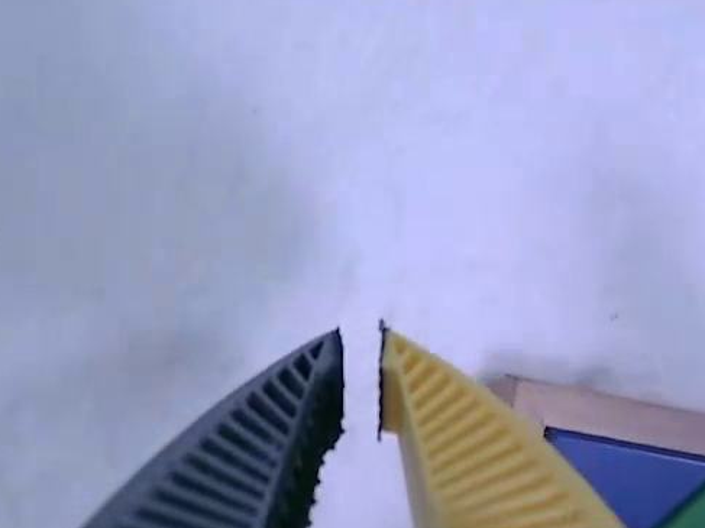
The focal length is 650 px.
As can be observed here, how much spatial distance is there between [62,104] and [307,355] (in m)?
0.080

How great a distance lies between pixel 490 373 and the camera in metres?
0.158

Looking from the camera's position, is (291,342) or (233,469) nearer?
(233,469)

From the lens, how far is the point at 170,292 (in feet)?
0.482

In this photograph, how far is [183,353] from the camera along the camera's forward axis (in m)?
0.147

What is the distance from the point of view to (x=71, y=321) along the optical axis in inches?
5.65

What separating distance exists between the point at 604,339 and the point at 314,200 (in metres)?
0.080

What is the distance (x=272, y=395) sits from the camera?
11.0cm

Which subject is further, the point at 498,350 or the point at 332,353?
the point at 498,350

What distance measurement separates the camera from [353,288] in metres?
0.154

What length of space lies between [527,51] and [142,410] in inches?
4.97

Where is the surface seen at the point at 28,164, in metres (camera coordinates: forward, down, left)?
(0.144, -0.022, 0.070)

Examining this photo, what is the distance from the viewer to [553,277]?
0.531 ft

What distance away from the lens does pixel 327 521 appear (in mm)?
150

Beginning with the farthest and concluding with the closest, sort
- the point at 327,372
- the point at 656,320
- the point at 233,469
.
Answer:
1. the point at 656,320
2. the point at 327,372
3. the point at 233,469

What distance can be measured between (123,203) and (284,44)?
0.172ft

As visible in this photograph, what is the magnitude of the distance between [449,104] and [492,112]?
1.2 cm

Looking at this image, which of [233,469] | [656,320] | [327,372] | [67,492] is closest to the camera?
[233,469]

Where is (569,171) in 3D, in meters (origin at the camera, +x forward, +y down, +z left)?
(0.165, -0.024, -0.056)

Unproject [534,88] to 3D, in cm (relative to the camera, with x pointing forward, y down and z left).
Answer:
(16.4, -4.5, -4.7)

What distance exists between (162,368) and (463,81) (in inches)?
3.88

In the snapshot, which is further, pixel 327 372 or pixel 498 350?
pixel 498 350

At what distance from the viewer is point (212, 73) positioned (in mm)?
152
